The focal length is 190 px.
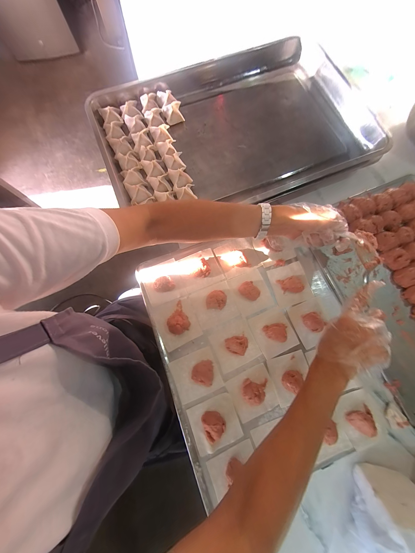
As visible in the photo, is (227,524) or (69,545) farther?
(227,524)

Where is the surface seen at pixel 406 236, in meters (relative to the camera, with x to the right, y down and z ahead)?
(0.425, -0.086, 0.407)

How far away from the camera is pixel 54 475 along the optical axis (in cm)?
15.9

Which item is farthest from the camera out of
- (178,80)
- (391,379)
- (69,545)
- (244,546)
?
(178,80)

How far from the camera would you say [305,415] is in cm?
25.1

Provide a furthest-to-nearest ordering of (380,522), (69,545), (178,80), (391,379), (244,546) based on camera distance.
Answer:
(178,80), (391,379), (380,522), (244,546), (69,545)

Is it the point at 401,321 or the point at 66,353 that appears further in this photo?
the point at 401,321

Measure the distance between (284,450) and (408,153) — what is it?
0.73m

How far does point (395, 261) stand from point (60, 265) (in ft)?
1.91

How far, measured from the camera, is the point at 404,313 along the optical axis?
0.39 metres

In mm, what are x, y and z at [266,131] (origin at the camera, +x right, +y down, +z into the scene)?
(143, -349, 460)

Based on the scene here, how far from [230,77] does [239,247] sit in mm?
458

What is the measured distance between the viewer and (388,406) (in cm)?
34.8

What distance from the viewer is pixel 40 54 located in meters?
1.38

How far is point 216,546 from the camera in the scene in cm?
17.8

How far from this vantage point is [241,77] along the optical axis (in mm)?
499

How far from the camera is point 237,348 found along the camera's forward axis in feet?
1.15

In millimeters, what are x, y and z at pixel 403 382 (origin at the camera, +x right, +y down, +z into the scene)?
(366, 198, 356)

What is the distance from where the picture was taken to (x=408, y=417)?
0.35 meters

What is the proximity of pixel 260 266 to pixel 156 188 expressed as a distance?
28.0 centimetres

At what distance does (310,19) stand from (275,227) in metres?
1.18

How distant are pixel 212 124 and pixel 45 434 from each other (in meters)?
0.61

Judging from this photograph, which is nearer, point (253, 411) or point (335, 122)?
point (253, 411)
